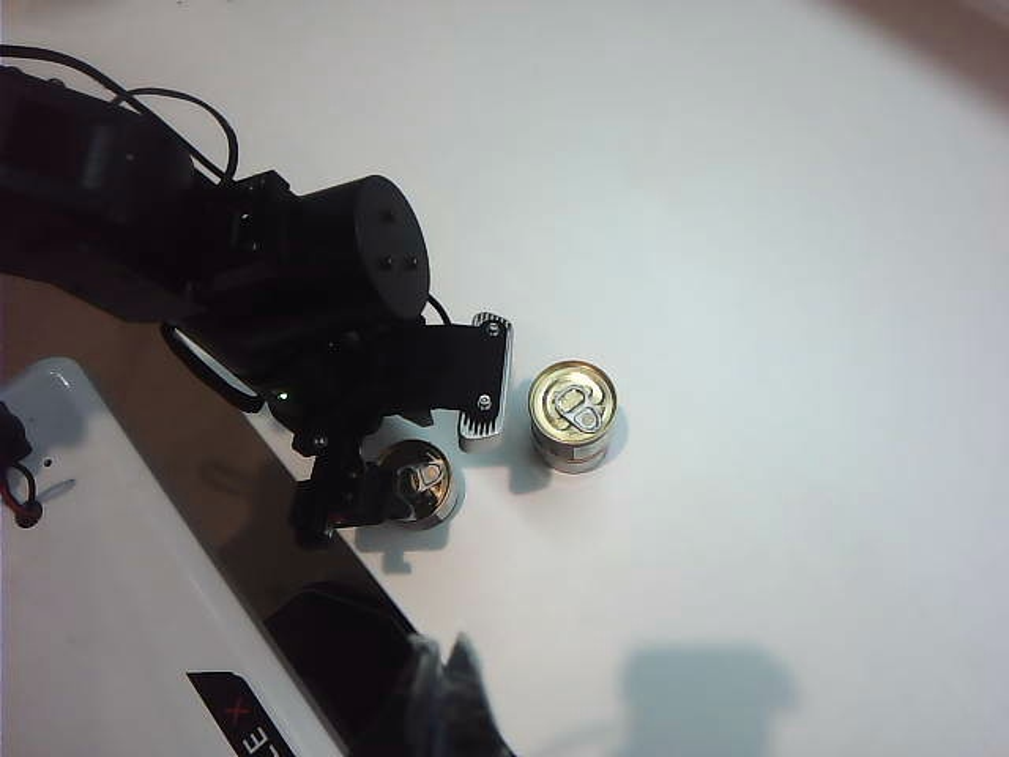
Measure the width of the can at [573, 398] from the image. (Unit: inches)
~2.0 in
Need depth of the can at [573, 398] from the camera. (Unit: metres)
~0.433 m
